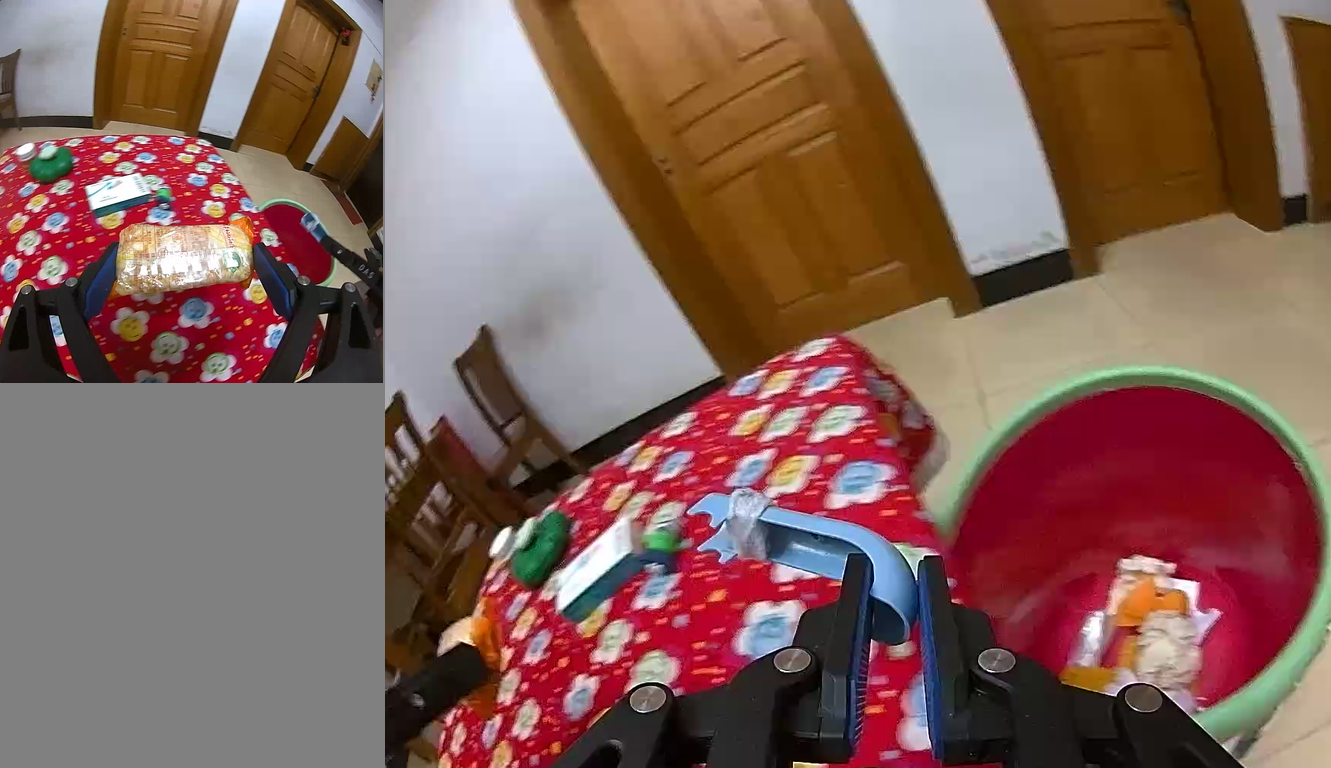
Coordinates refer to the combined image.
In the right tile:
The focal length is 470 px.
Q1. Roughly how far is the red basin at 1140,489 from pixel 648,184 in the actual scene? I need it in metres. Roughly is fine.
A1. Looks like 1.74 metres.

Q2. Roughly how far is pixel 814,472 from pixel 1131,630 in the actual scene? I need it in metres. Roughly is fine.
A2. Looks like 0.32 metres.

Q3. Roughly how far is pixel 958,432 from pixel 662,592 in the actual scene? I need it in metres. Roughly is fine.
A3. Looks like 0.95 metres.

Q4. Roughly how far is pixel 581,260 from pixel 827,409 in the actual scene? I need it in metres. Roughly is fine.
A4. Looks like 1.64 metres.

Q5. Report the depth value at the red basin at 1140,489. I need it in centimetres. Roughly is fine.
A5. Maybe 32 centimetres.

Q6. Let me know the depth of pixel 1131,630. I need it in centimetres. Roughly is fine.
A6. I'd estimate 33 centimetres.

